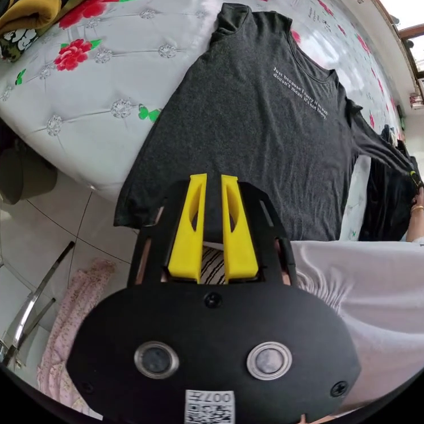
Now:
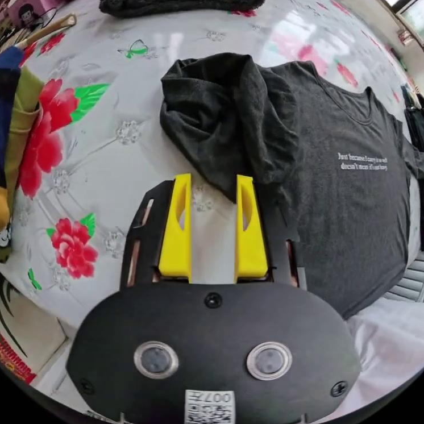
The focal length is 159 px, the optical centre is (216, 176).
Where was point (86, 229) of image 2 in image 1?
[90, 45]
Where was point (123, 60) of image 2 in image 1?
out of view
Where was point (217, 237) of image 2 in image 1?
[163, 72]
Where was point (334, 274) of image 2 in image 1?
[243, 162]
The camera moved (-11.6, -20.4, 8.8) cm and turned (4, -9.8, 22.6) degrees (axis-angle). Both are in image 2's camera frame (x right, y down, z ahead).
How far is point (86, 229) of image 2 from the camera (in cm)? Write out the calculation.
In image 1: (90, 45)
Lens distortion: too large to triangulate
Depth by eye ≈ 16.2 cm
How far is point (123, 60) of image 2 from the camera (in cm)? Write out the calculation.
In image 1: out of view, so can't triangulate
Depth by eye ≈ 20.3 cm
